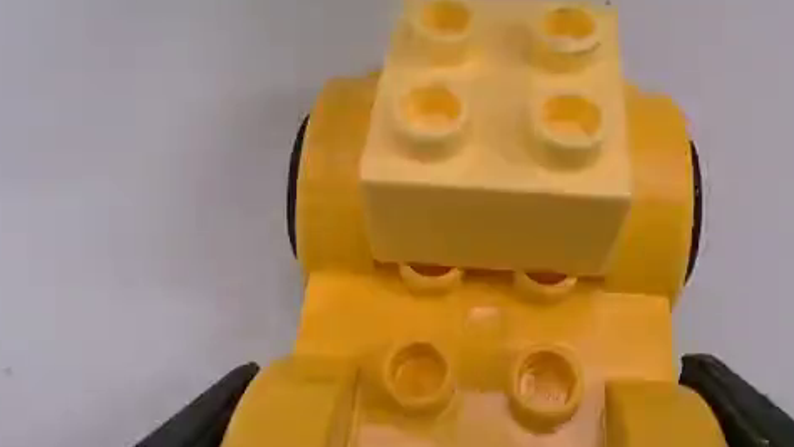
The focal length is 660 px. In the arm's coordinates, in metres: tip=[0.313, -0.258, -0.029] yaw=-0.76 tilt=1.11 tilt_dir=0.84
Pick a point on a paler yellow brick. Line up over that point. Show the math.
Paler yellow brick: pixel (494, 144)
Spot straight below the gripper: (474, 395)
Error right in the picture ≈ 0.005 m
Error up in the picture ≈ 0.018 m
Picture right, in the arm's axes = (cos(yaw), sin(yaw)) = (cos(-0.76), sin(-0.76)) = (0.725, -0.689)
Picture up, in the arm's axes = (-sin(yaw), cos(yaw)) = (0.689, 0.725)
Move = error right · picture right + error up · picture up = 0.005 · (0.725, -0.689) + 0.018 · (0.689, 0.725) = (0.016, 0.010) m
Goal = tip + move = (0.313, -0.258) + (0.016, 0.010) = (0.329, -0.248) m
Length of the move = √(0.016² + 0.010²) = 0.019 m
Already lined up (within 0.02 m)? 0.019 < 0.02, so yes
